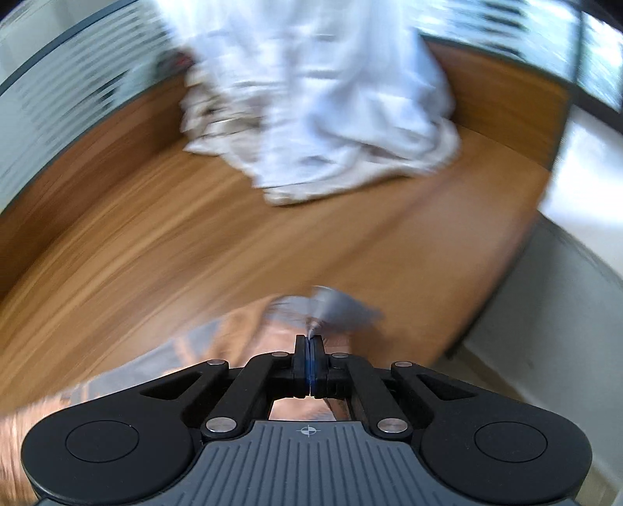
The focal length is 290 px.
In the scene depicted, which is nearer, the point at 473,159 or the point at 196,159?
the point at 473,159

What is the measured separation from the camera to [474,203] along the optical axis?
272 mm

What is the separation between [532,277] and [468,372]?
476mm

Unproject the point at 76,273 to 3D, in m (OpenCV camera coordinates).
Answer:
(-0.365, 0.005, 0.340)

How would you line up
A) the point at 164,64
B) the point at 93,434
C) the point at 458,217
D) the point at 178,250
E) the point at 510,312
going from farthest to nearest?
the point at 510,312 → the point at 164,64 → the point at 178,250 → the point at 458,217 → the point at 93,434

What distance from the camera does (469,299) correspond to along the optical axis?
21.5 cm

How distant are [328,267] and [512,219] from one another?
20.2cm

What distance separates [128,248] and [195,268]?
0.458 ft

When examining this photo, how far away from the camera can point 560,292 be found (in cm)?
42.1

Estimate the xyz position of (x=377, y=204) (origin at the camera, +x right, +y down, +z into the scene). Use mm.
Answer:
(67, -70, 295)

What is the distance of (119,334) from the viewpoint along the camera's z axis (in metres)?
0.26

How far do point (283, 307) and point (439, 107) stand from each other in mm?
338

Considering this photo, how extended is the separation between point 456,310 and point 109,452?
0.764 ft

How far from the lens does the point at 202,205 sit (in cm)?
35.5

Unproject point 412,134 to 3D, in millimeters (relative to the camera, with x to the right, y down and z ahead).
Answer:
(117, -161, 306)

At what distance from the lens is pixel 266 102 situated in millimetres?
338

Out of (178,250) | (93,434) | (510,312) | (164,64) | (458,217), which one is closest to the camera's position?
(93,434)

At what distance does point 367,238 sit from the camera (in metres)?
0.27

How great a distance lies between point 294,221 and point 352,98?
176 millimetres

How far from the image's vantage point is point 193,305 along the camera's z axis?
10.37 inches

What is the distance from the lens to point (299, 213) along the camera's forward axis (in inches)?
12.13

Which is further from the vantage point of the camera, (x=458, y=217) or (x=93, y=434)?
(x=458, y=217)

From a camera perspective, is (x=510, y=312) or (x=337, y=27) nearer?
(x=337, y=27)
